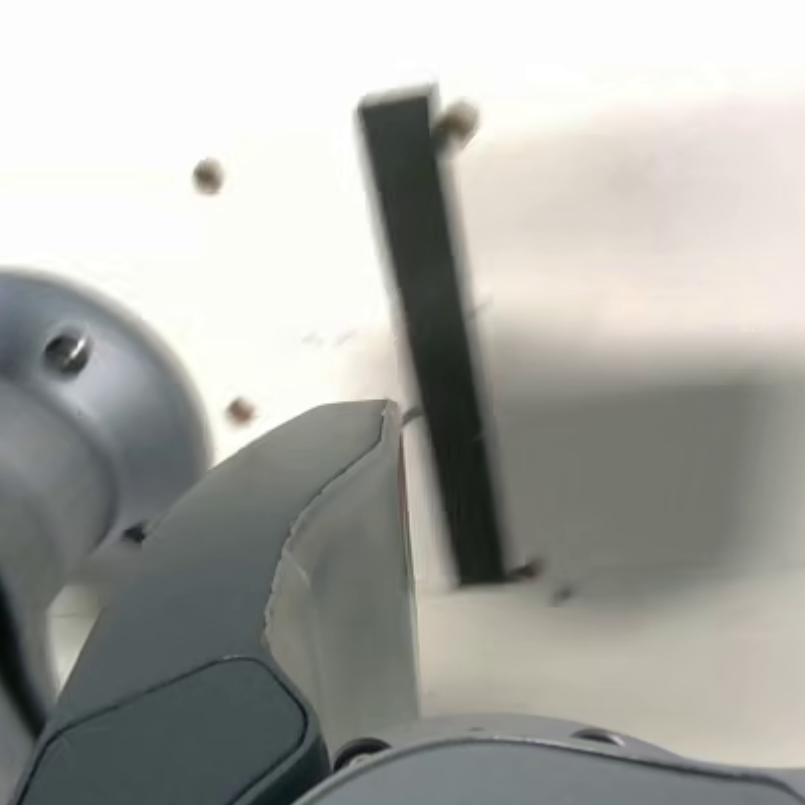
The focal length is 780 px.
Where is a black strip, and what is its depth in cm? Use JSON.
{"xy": [404, 168], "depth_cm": 19.1}
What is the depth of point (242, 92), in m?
0.19
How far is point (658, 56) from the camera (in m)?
0.17
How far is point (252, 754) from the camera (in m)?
0.07
